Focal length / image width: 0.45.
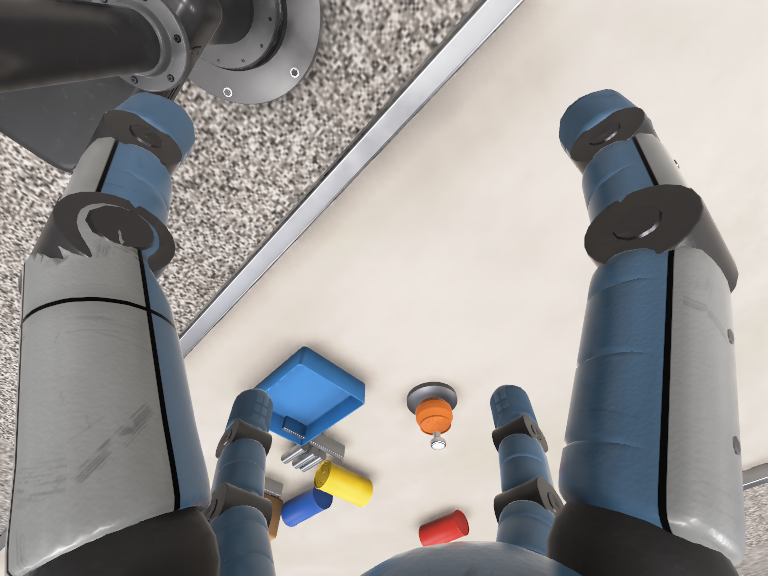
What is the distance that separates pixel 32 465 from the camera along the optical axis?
4.0 centimetres

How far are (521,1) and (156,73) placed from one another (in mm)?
363

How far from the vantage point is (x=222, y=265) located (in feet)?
4.874

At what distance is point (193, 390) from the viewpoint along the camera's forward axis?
2.278 ft

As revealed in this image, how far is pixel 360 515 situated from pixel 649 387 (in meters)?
1.147

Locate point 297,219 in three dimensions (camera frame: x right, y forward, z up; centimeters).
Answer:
(-11.2, 46.3, 8.8)

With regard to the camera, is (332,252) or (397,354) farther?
(397,354)

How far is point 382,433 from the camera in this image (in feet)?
2.570

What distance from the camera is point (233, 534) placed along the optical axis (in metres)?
0.102

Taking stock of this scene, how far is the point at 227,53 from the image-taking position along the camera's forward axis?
3.124 feet

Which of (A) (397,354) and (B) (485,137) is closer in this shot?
(B) (485,137)

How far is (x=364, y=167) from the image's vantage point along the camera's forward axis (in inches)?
16.84

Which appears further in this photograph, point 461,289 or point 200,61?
point 200,61

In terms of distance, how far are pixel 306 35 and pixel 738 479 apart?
1.240 m

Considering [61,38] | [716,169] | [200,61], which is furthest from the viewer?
[200,61]

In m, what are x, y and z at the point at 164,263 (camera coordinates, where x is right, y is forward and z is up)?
(-0.038, 0.063, 0.004)

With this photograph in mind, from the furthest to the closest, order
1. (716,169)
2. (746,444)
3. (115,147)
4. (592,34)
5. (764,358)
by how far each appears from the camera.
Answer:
(746,444)
(764,358)
(716,169)
(592,34)
(115,147)

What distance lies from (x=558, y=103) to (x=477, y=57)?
0.111 metres

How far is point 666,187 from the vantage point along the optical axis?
6.1 cm

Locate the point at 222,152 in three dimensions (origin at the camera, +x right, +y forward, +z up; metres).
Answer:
(-0.553, 1.230, 0.464)

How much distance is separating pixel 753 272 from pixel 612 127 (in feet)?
2.310

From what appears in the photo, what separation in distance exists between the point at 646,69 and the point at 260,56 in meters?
0.915

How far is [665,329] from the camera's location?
0.048m
